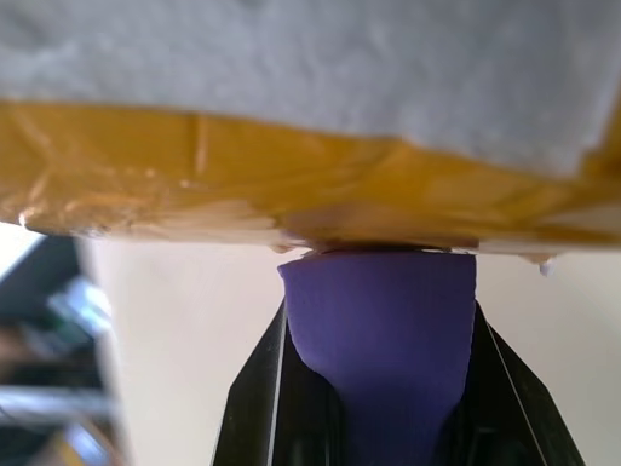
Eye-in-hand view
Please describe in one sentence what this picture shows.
A gripper with soft padding and black sides is positioned against an object wrapped in glossy tape, with a pale surface and blurred clutter in the background.
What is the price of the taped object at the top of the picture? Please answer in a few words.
Cannot be determined.
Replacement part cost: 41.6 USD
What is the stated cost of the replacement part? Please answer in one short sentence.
The stated cost of the replacement part is 41.6 USD.
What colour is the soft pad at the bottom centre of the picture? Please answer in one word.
Purple.
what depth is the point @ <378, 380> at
Roughly 2.4 inches.
